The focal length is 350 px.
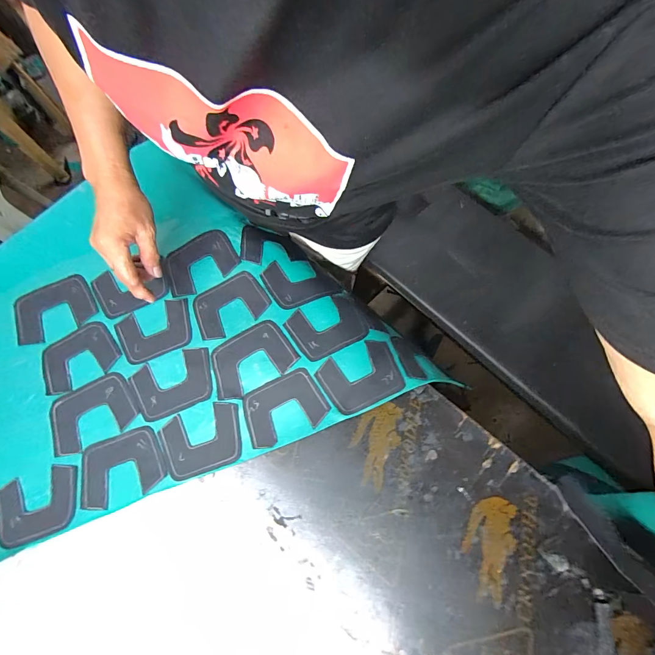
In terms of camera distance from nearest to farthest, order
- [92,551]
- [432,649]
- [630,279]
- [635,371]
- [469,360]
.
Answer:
[630,279], [635,371], [432,649], [92,551], [469,360]

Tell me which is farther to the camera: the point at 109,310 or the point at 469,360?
the point at 469,360

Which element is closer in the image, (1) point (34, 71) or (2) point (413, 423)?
(2) point (413, 423)

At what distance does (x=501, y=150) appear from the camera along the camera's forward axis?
0.555 feet

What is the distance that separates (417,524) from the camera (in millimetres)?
402

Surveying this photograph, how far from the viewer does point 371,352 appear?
0.456m

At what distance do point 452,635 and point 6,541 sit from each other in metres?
0.517

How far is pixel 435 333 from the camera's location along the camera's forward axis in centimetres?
121.6

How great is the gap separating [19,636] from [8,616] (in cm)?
2.9

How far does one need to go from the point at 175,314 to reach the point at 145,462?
196 millimetres

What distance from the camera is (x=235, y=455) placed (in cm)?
42.4

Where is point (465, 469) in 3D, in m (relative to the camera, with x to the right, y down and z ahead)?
(0.167, 0.172, 0.419)

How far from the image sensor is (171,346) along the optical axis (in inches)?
18.82

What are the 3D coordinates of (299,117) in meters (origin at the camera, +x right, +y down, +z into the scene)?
(-0.018, -0.134, 0.220)

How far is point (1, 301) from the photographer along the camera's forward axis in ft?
1.567

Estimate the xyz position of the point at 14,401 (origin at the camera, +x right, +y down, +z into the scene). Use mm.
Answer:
(-422, 100, 466)

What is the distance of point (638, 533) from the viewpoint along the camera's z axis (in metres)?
0.473

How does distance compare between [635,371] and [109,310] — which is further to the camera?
[109,310]

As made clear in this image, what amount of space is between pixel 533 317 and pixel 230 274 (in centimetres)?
57.6

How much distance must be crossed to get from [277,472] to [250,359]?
0.481 ft

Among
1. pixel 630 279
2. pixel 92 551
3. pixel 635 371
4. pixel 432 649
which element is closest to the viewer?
pixel 630 279

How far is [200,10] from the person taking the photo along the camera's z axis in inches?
7.26

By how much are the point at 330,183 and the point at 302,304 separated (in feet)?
0.816
